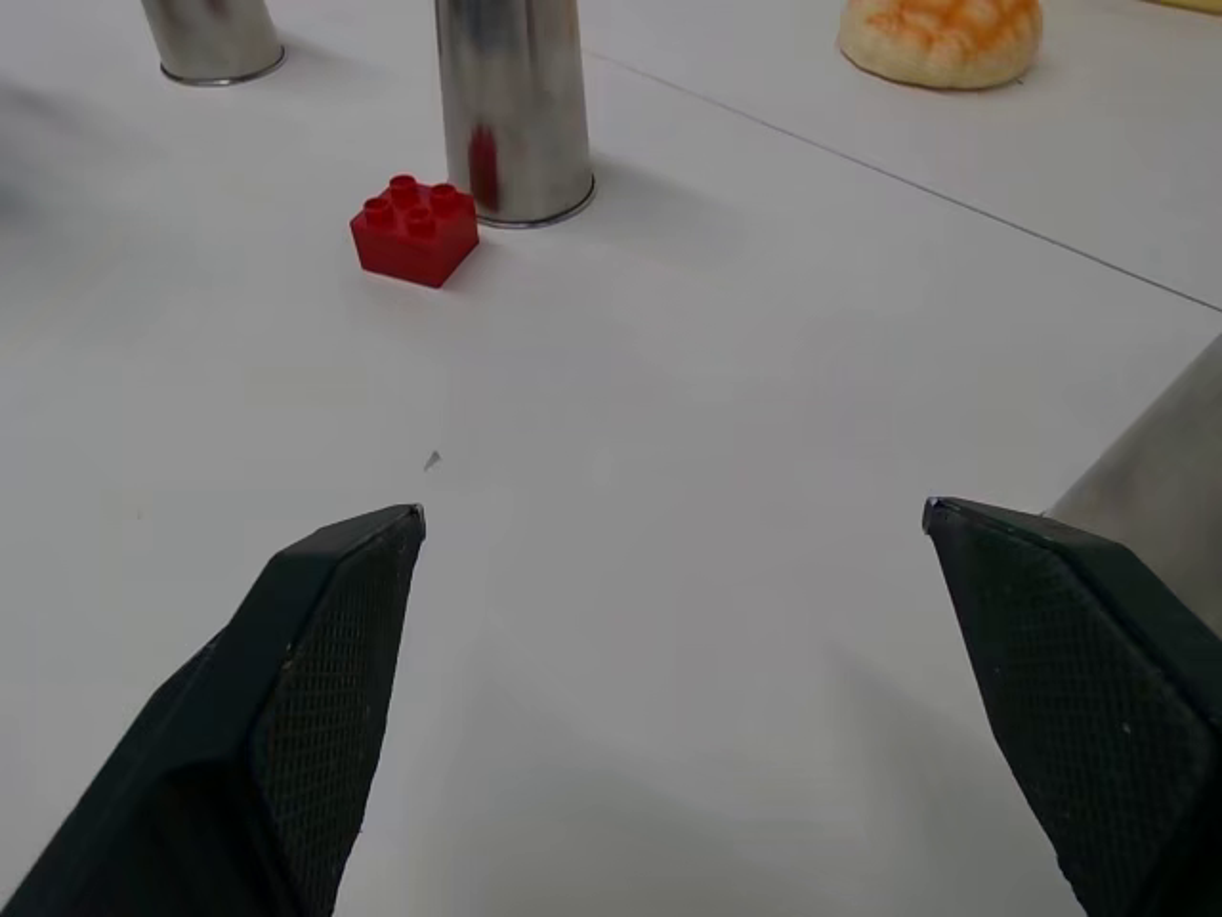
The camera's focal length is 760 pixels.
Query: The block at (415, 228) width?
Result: 4.1 cm.
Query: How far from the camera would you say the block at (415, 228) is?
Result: 24.4 cm.
